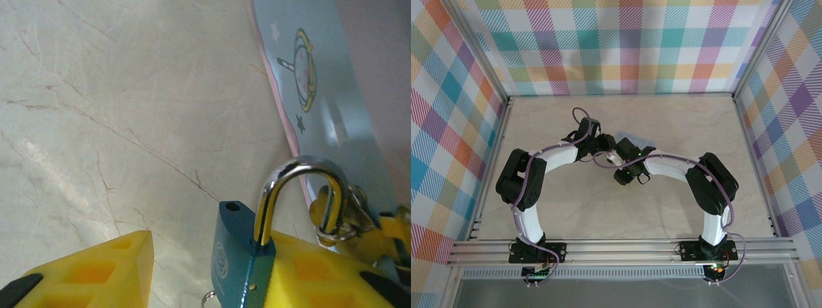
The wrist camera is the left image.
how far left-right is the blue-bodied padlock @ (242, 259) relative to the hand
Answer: 11 millimeters to the right
